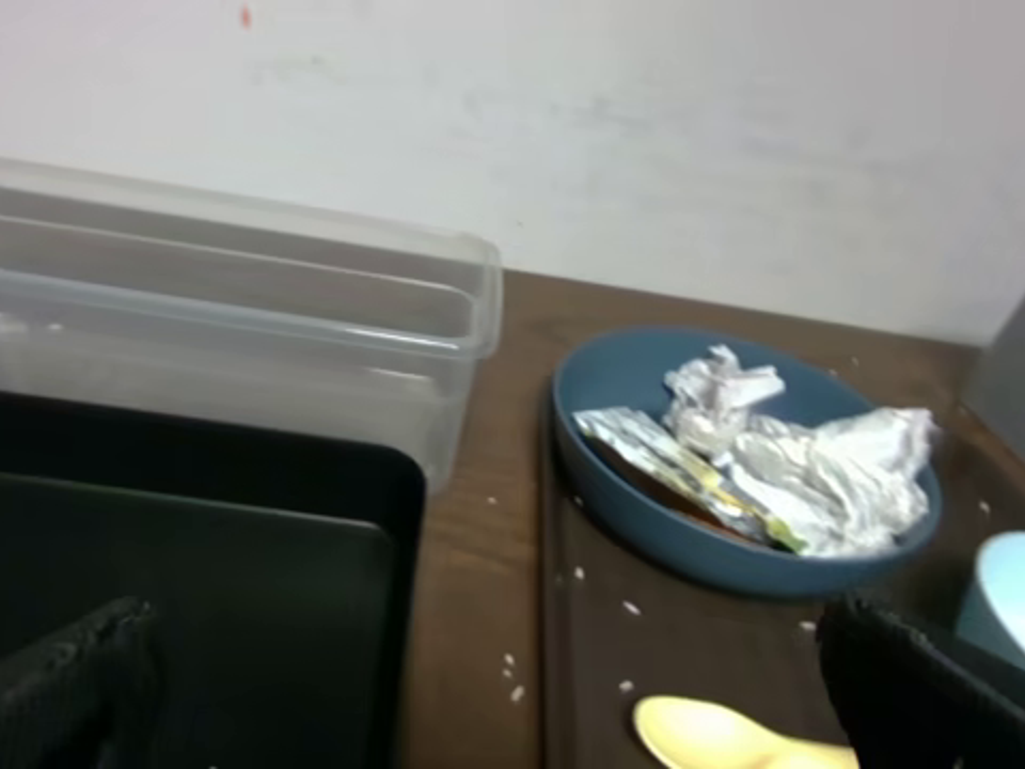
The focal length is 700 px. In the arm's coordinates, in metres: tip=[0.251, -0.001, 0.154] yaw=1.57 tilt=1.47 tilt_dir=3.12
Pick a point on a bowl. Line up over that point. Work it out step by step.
Bowl: at (739, 458)
Spot straight below the gripper: below the image
Gap right in the image ~ 0.170 m
Gap up in the image ~ 0.249 m
Image right, in the arm's axes = (cos(yaw), sin(yaw)) = (cos(1.57), sin(1.57)) = (0.001, 1.000)
Image up, in the arm's axes = (-sin(yaw), cos(yaw)) = (-1.000, 0.001)
Move = gap right * image right + gap up * image up = 0.170 * (0.001, 1.000) + 0.249 * (-1.000, 0.001) = (-0.249, 0.170) m
Goal = tip + move = (0.251, -0.001) + (-0.249, 0.170) = (0.002, 0.169) m
Distance to move = sqrt((-0.249)**2 + 0.170**2) = 0.301 m
Already lined up (within 0.02 m)? 0.301 >= 0.02, so no
